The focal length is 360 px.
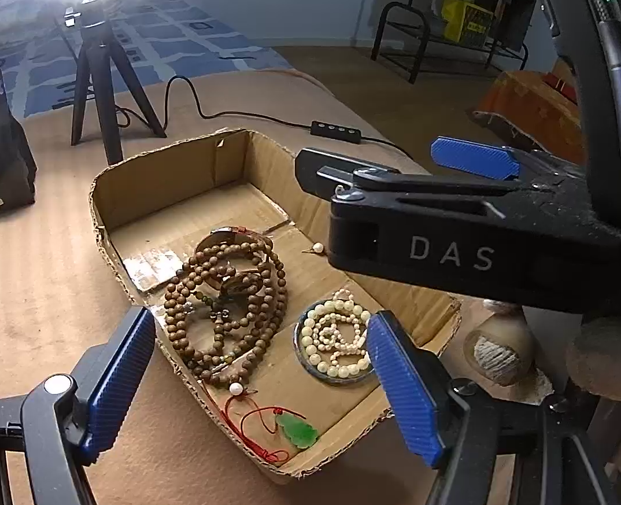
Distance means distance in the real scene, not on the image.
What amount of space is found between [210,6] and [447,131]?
4.005 feet

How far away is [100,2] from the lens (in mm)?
230

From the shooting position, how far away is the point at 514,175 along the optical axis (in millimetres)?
154

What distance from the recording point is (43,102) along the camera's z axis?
435mm

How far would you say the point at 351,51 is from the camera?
1.861 metres

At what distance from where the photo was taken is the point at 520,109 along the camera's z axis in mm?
1303

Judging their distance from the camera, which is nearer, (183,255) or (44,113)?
(183,255)

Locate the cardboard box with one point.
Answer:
(164, 180)

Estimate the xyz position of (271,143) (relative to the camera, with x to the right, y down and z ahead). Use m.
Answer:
(-0.035, -0.100, 0.317)

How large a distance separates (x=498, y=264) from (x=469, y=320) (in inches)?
10.66

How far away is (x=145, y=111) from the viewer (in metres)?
0.365

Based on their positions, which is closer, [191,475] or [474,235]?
[474,235]

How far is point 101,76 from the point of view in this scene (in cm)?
26.8

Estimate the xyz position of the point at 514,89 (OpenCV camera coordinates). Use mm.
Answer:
(941, -682, 1283)

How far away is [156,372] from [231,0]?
68.62 inches

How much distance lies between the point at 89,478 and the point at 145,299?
143 millimetres

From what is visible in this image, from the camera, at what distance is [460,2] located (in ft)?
5.227

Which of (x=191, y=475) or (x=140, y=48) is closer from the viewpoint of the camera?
(x=191, y=475)
